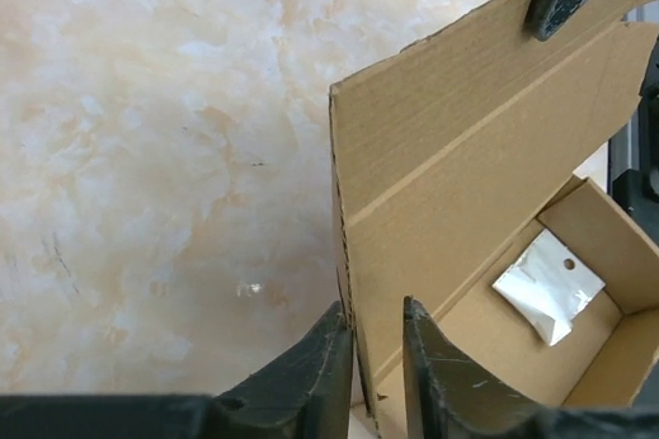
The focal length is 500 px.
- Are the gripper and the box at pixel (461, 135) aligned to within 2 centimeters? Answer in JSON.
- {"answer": false}
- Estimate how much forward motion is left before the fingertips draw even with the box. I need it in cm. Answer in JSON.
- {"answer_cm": 4.0}
